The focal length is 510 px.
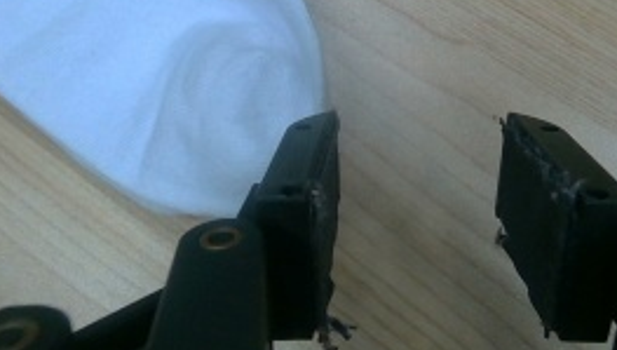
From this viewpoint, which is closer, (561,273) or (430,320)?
(561,273)

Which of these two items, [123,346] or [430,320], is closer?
[123,346]

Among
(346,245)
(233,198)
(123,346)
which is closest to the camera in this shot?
(123,346)

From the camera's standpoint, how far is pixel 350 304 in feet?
0.443

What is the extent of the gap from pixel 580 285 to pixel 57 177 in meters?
0.137

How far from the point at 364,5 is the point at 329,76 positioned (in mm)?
26

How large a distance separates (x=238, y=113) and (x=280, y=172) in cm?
3.8

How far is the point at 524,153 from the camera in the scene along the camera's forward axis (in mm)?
84

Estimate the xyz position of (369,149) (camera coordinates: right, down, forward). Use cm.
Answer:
(1.8, -0.7, 14.4)

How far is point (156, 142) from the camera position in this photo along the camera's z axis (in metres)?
0.121

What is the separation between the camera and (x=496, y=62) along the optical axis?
14.6cm

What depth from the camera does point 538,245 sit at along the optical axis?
0.260 feet

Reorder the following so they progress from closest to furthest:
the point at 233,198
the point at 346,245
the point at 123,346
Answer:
the point at 123,346
the point at 233,198
the point at 346,245

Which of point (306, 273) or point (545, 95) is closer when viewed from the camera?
point (306, 273)

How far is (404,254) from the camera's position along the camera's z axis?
13.6cm

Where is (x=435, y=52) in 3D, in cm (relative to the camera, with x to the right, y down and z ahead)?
(3.8, -3.7, 14.9)

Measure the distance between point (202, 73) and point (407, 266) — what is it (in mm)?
71

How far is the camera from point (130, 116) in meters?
0.130

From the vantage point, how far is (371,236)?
0.454 ft

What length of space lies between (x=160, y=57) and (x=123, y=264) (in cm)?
5.6

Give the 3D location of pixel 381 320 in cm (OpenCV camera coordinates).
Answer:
(1.9, 3.7, 13.3)

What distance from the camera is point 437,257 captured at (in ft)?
0.443

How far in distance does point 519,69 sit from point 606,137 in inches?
1.24
